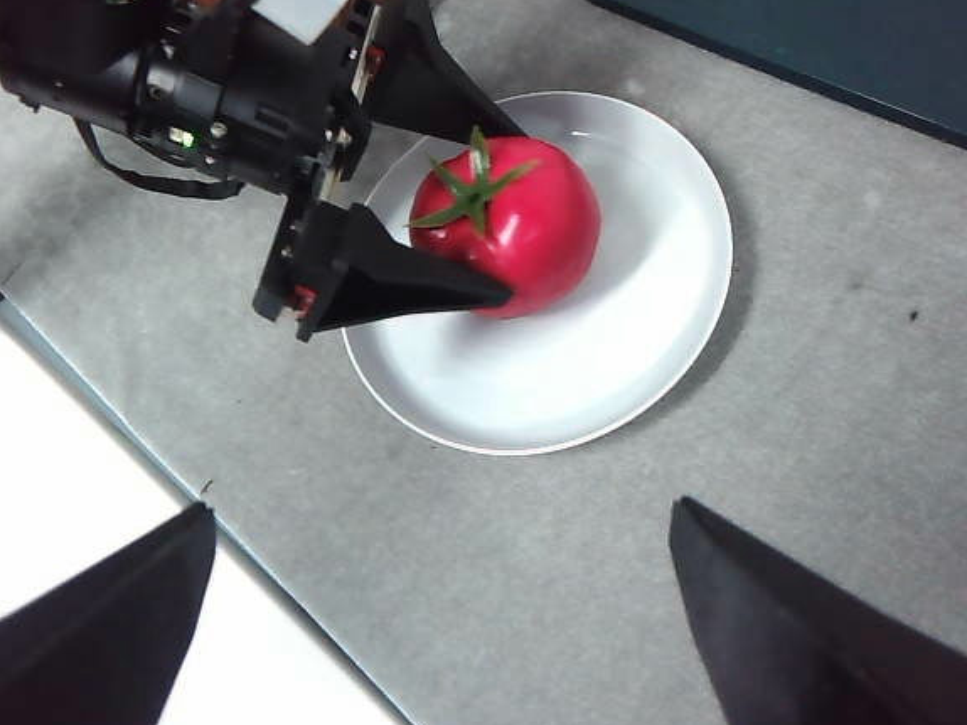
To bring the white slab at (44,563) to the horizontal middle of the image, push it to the right.
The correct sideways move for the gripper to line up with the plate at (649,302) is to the right.
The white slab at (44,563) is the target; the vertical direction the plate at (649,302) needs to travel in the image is down.
